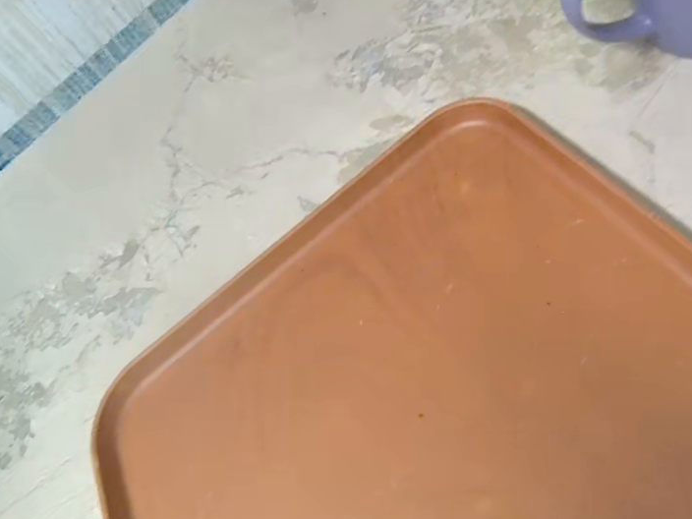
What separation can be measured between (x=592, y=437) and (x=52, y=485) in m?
0.279

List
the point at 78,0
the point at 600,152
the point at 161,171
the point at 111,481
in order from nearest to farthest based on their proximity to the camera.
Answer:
the point at 600,152, the point at 111,481, the point at 161,171, the point at 78,0

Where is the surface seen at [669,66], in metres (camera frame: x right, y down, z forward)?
(0.161, -0.090, 0.319)

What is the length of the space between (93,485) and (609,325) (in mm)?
264

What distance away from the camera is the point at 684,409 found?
9.15 inches

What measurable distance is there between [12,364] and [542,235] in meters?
0.340

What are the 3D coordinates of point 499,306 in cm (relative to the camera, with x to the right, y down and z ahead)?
(6.8, 1.9, 28.9)

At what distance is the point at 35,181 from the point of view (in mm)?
551

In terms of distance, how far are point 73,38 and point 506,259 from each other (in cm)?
51.9

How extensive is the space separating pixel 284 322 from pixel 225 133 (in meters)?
0.174

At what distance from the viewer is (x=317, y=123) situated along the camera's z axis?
0.424 metres

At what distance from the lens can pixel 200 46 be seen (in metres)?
0.549

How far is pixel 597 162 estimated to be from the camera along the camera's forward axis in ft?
1.014

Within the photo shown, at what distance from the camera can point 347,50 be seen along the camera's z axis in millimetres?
451

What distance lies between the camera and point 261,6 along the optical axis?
1.765ft

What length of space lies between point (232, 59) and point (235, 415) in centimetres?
29.0

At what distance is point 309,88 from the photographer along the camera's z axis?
0.449m

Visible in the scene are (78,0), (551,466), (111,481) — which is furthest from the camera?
(78,0)

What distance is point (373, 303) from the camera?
0.322 meters

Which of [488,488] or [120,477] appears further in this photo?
[120,477]

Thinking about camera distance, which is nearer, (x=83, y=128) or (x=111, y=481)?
(x=111, y=481)

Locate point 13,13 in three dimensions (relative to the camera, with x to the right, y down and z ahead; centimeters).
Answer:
(-29.8, -20.8, 61.1)

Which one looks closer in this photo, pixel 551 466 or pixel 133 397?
pixel 551 466
